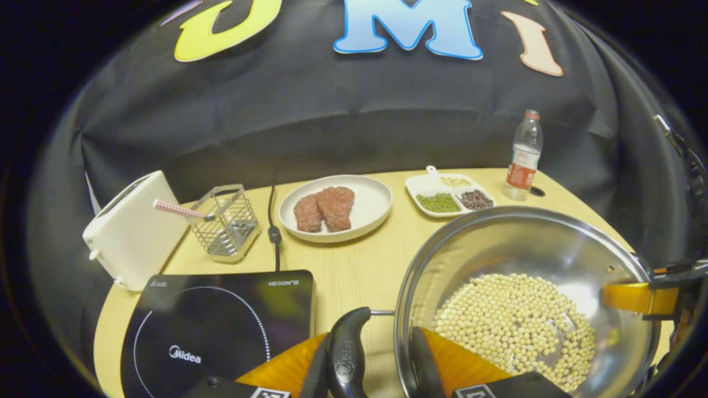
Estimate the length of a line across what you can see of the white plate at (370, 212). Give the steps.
Actual size ≈ 21.9 cm
Opposite edges: (278, 215), (391, 202)
Size in the image = sqrt((391 - 278)^2 + (215 - 202)^2) = 114 px
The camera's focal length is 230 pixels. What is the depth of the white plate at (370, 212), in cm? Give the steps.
Distance = focal length * actual size / size in the image = 230 * 21.9 / 114 = 44.2 cm
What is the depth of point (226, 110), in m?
0.388
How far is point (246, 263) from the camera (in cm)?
34.5
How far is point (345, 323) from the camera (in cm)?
13.4
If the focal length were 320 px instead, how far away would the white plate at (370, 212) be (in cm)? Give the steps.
Distance = focal length * actual size / size in the image = 320 * 21.9 / 114 = 61.5 cm
